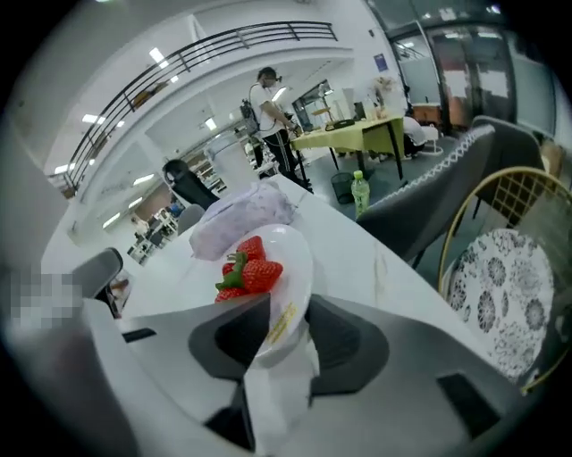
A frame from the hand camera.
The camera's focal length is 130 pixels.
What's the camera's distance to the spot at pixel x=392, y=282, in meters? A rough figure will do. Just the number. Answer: 0.09
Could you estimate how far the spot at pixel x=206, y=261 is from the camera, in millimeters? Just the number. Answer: 231
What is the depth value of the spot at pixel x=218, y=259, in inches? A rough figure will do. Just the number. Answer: 9
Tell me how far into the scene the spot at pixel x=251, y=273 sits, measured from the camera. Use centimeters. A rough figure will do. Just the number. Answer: 12
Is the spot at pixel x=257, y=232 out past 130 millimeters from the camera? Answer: yes
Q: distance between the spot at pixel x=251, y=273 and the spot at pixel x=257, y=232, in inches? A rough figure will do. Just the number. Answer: 3
